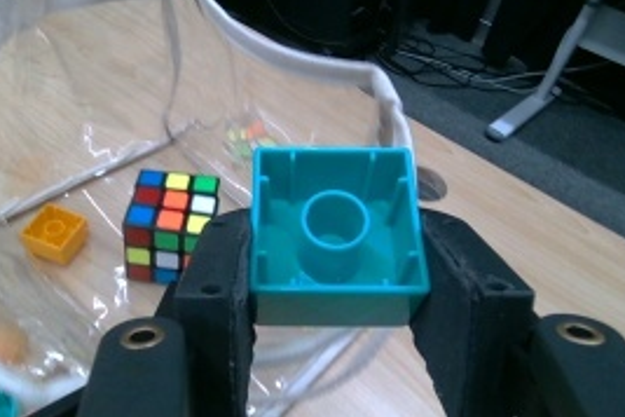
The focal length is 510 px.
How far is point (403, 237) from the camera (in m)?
0.097
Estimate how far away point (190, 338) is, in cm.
7.3
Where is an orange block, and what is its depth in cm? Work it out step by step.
Pixel: (52, 233)
Edge pixels: (28, 224), (82, 246)
Apparent span = √((82 - 28)² + (246 - 224)²) = 58 px
Real span ≈ 3.9 cm
Depth = focal length × real span / apparent span = 510 × 3.9 / 58 = 34.3 cm
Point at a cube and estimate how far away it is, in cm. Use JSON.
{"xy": [169, 221], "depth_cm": 31.9}
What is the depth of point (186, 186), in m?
0.342
